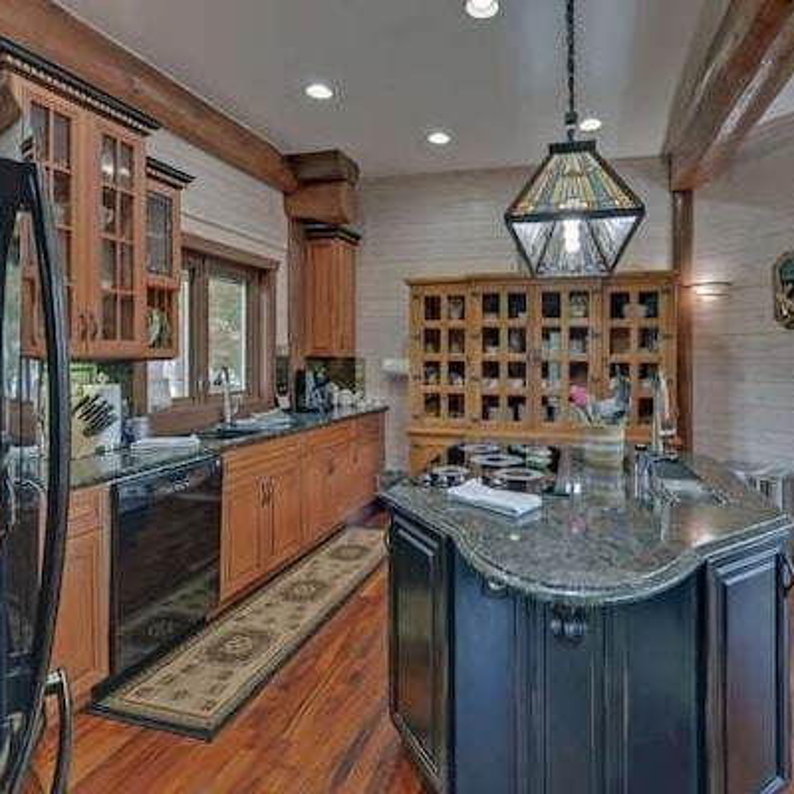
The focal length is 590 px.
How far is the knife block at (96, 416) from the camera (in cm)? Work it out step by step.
Opposite edges: (95, 383), (95, 453)
Actual size ≈ 35.1 cm
Apparent size = 453 - 383 = 70 px
Distance from the camera = focal length · actual size / apparent size = 590 · 35.1 / 70 = 295.8 cm
